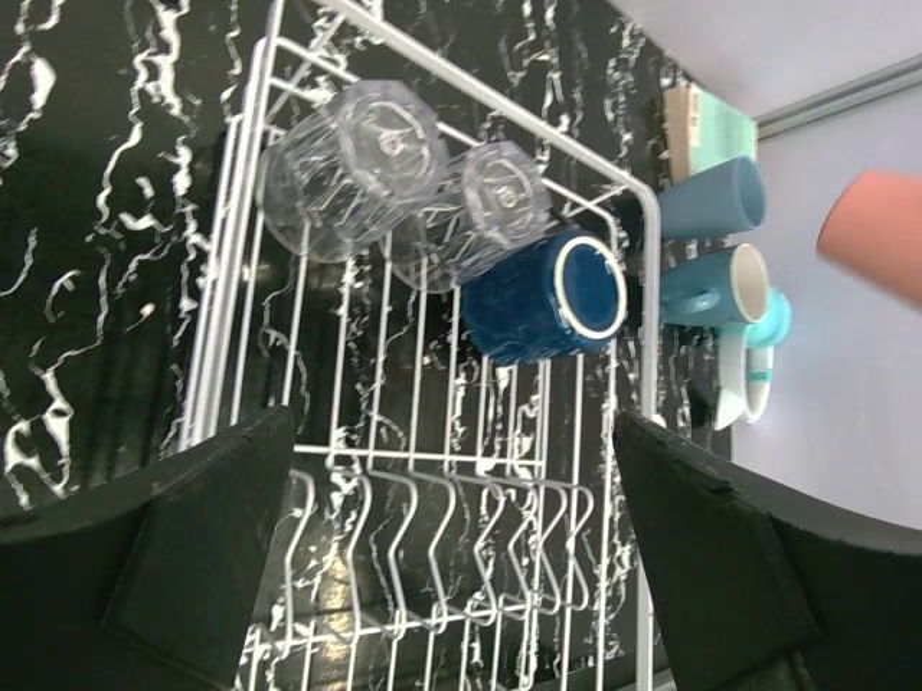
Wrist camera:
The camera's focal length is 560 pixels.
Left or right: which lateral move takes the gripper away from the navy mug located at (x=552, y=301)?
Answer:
left
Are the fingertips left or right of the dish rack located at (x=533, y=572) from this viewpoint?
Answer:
left
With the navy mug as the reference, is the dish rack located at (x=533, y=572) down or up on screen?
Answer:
down
